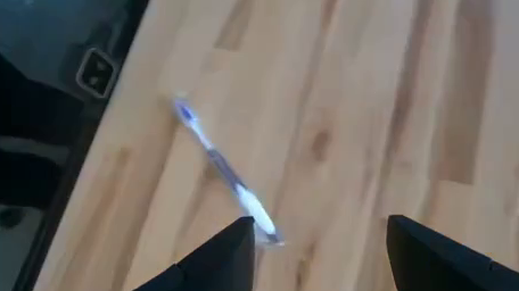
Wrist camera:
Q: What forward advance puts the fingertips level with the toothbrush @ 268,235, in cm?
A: 21.9
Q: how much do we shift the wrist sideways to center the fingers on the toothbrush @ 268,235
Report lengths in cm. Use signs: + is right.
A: -3.4
